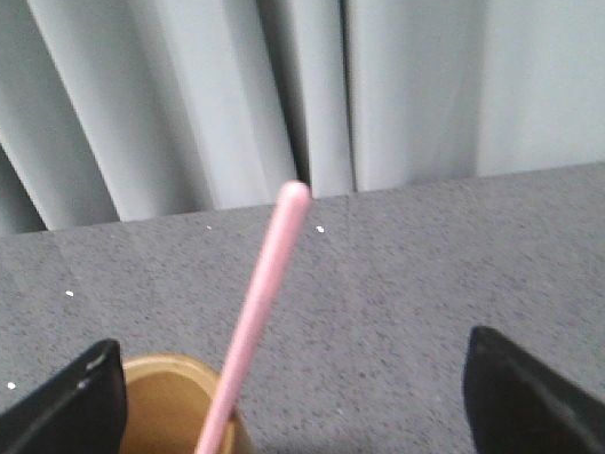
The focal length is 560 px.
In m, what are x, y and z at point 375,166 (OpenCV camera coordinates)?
(0.067, -0.056, 0.520)

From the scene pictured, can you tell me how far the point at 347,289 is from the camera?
0.43 m

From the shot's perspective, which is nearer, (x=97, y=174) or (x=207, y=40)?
(x=207, y=40)

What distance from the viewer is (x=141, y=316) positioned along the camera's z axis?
0.45 metres

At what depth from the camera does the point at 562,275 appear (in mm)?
405

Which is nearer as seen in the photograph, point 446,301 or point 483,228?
point 446,301

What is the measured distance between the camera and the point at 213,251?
500mm

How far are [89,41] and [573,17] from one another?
0.39 m

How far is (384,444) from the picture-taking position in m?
0.32

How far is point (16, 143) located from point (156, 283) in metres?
0.20

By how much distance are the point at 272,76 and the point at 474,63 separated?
0.582 ft

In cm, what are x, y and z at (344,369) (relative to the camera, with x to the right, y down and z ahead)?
(2.8, 9.3, 37.0)

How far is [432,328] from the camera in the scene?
38.5 centimetres

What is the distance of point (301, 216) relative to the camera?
0.15 m

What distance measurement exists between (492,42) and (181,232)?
326mm

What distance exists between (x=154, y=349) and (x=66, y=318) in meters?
0.10

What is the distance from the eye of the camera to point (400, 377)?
14.06 inches

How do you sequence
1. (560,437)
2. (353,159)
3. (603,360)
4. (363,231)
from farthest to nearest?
(353,159) → (363,231) → (603,360) → (560,437)

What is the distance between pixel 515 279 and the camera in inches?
16.10

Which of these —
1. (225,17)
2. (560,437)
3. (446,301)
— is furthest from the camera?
(225,17)

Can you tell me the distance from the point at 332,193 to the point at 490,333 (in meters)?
0.43

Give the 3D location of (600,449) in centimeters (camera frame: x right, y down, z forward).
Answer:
(3.7, 2.8, 7.1)

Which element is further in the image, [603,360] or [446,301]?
[446,301]
